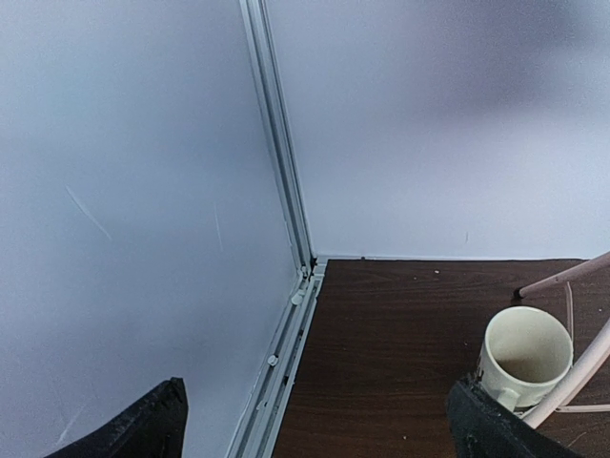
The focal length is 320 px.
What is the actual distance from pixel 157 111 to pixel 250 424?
0.388 m

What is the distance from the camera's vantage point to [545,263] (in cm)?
49.5

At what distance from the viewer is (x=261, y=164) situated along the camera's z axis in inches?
18.94

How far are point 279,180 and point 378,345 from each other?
311 millimetres

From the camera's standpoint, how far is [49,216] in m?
0.158

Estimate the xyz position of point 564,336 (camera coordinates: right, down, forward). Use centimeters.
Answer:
(24.0, 9.3, 23.2)

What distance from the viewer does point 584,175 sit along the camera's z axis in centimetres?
40.8

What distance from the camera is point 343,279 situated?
55.6 centimetres

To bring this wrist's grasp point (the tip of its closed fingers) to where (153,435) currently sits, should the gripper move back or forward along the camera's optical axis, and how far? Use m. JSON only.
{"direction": "back", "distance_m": 0.022}

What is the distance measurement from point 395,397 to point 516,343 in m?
0.162

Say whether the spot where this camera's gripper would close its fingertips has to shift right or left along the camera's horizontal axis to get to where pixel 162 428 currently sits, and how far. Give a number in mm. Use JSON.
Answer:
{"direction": "left", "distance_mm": 46}

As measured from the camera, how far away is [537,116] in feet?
1.281

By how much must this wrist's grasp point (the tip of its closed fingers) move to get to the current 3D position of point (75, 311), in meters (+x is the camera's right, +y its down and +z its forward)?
(-0.166, -0.002, 0.083)

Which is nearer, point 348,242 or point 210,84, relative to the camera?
point 210,84

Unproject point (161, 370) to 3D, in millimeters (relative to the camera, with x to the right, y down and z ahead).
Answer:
(-142, 123, 258)

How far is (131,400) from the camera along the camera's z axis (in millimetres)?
217

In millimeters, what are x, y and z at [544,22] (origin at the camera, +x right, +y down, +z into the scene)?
(337, -315, 310)

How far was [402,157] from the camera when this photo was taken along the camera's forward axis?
19.36 inches

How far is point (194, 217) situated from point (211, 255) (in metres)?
0.051

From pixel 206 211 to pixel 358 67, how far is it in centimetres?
30.5

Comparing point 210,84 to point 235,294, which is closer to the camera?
point 210,84

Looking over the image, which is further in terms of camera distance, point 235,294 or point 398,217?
point 398,217

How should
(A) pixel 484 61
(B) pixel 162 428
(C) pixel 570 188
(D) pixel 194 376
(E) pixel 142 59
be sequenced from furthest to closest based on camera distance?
(C) pixel 570 188
(A) pixel 484 61
(D) pixel 194 376
(E) pixel 142 59
(B) pixel 162 428

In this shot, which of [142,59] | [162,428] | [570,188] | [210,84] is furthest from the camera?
[570,188]

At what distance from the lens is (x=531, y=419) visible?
17.5 cm

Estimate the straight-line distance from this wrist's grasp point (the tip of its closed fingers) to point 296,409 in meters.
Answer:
0.318

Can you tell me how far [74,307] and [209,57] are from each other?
305 mm
